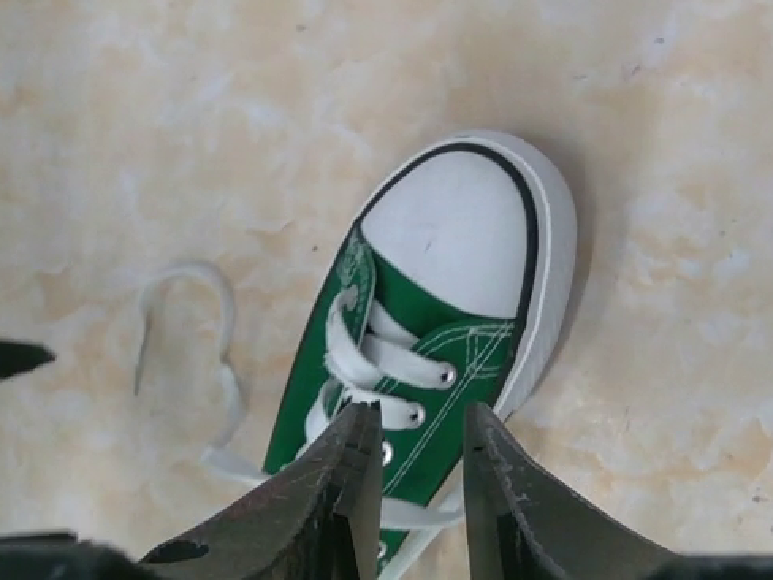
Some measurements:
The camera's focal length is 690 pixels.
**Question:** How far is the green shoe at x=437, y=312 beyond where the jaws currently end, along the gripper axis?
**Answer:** 7.3 cm from the fingertips.

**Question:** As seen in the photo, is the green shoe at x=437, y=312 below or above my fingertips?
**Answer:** The green shoe at x=437, y=312 appears above the fingertips in the photo.

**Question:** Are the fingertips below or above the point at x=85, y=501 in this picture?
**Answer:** The fingertips appear above the point at x=85, y=501 in the picture.

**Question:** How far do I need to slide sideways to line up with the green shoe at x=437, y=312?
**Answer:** For the green shoe at x=437, y=312: 0.5 cm to the right.

